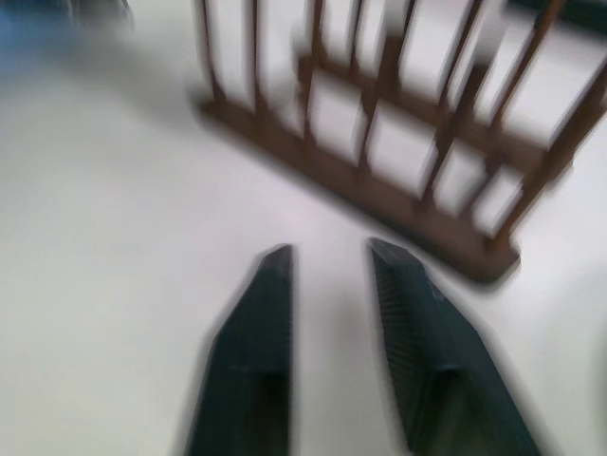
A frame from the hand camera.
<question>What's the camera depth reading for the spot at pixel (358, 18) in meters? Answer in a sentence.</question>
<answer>From where the picture was taken, the spot at pixel (358, 18) is about 0.245 m away.</answer>
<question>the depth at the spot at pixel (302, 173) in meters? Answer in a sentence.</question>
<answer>The depth of the spot at pixel (302, 173) is 0.226 m.</answer>
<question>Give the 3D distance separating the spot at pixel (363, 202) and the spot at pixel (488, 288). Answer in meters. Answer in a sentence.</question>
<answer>As the crow flies, the spot at pixel (363, 202) to the spot at pixel (488, 288) is 0.077 m.</answer>
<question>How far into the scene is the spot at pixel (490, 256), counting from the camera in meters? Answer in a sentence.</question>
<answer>Along the camera's viewing axis, the spot at pixel (490, 256) is 0.181 m out.</answer>
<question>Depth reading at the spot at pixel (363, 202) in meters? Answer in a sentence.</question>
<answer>Along the camera's viewing axis, the spot at pixel (363, 202) is 0.207 m out.</answer>
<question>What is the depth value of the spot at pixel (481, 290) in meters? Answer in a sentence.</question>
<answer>The distance between the camera and the spot at pixel (481, 290) comes out to 0.185 m.</answer>
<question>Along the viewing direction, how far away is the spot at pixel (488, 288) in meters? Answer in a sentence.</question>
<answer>The camera is separated from the spot at pixel (488, 288) by 0.186 m.</answer>
